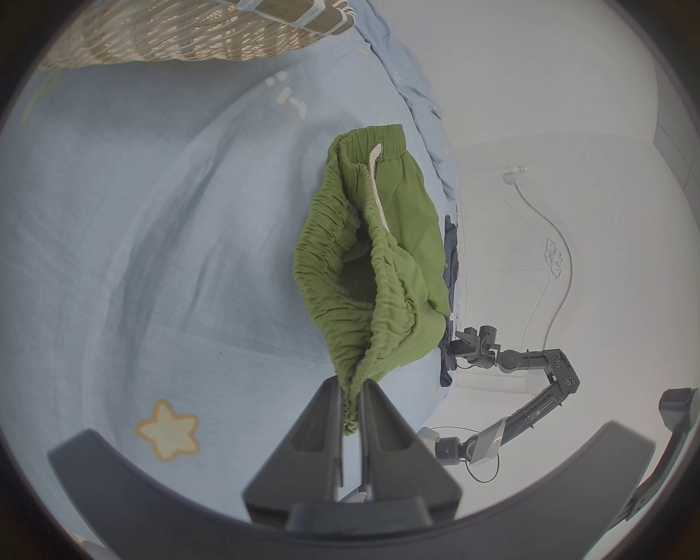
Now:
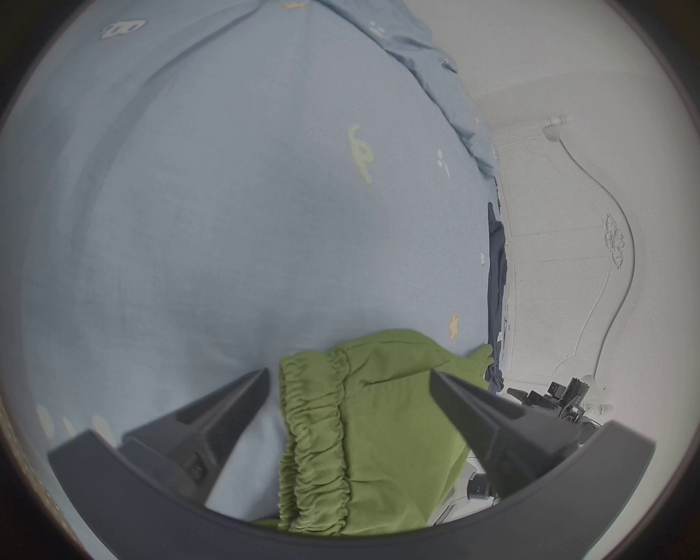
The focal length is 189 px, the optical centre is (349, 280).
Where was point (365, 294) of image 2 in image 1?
hidden
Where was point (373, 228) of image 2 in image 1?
hidden
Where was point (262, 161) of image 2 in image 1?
[359, 107]
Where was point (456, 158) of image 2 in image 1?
[426, 167]
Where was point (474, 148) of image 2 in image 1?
[441, 172]
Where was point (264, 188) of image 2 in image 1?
[359, 113]
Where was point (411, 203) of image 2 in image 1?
hidden
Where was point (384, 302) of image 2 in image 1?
hidden
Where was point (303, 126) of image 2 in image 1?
[368, 106]
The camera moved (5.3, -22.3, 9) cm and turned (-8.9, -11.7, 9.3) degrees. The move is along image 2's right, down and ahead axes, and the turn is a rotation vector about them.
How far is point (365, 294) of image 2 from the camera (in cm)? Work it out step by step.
Match in image 1: hidden, so can't triangulate
Estimated depth ≈ 12.1 cm
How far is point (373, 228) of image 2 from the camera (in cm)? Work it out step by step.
Match in image 1: hidden, so can't triangulate
Estimated depth ≈ 13.0 cm
